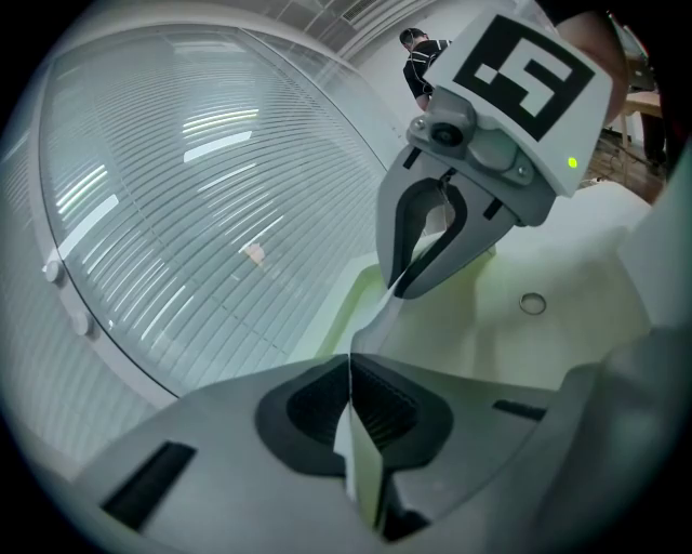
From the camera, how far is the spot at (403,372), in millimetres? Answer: 77
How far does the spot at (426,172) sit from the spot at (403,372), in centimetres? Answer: 12.8
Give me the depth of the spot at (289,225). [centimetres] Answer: 32.5
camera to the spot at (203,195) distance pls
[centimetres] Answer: 20.9
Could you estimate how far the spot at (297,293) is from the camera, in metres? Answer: 0.317
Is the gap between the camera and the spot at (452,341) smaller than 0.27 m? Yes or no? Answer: yes
